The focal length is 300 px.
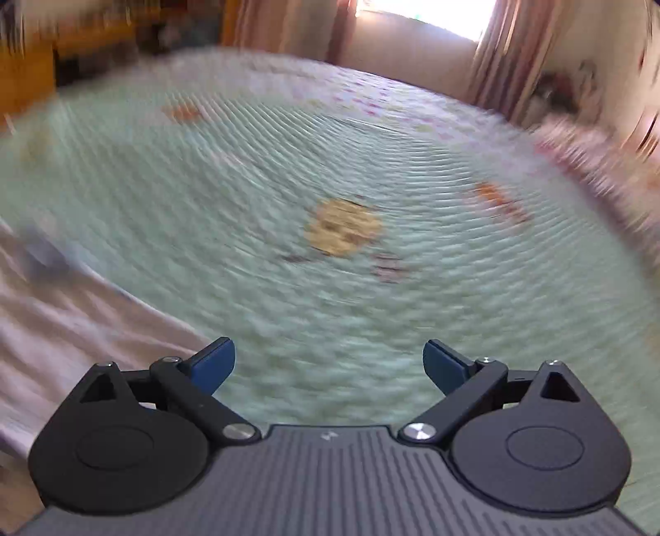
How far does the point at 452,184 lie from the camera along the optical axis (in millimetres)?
443

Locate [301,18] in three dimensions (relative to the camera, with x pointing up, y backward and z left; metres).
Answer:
(1.651, -1.534, 0.192)

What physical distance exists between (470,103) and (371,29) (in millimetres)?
857

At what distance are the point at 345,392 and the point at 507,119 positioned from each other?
2.182 metres

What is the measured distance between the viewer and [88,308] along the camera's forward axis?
0.570 ft

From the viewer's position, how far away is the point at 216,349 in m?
0.113

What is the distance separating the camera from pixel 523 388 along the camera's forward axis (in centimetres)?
7.6

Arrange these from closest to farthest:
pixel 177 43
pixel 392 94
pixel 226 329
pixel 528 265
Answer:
pixel 226 329
pixel 528 265
pixel 392 94
pixel 177 43

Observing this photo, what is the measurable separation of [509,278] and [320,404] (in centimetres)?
25.4

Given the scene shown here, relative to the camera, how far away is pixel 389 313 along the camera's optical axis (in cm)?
24.1

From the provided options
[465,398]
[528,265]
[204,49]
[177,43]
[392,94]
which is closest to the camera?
[465,398]

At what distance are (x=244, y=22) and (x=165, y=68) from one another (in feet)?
4.135

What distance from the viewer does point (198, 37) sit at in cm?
148.2

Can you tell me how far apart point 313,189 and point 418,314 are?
0.188 metres

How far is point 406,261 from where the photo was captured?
0.949 ft

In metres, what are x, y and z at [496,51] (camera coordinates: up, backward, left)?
(1.456, -1.455, -1.117)

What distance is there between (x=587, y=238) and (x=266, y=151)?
2.031ft

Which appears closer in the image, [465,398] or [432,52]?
[465,398]

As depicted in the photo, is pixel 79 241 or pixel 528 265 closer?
pixel 79 241

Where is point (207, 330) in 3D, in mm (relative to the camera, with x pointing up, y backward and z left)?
(-43, -198, 85)

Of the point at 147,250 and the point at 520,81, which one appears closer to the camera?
the point at 147,250

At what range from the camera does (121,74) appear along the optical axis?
0.689 m

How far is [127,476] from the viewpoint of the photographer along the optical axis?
0.036 meters
